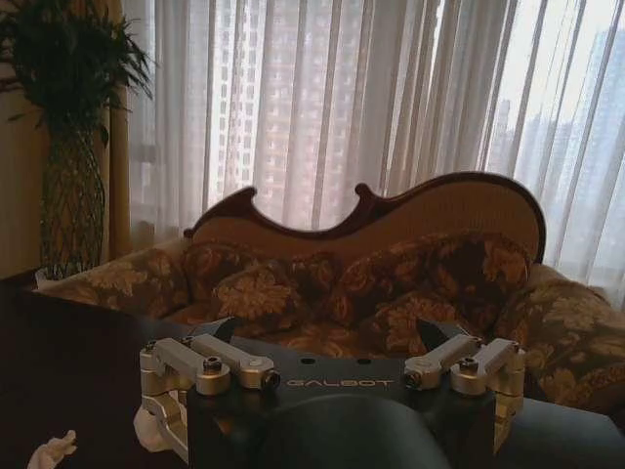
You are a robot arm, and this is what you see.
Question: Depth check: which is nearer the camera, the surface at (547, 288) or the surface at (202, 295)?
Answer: The surface at (547, 288)

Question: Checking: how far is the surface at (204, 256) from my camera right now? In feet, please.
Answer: Approx. 5.6 feet

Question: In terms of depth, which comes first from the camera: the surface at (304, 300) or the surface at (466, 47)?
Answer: The surface at (304, 300)

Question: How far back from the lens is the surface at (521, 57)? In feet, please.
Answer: Approx. 6.8 feet

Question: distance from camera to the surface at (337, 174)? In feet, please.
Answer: Approx. 7.9 feet

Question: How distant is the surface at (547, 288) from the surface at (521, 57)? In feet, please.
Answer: Approx. 4.6 feet

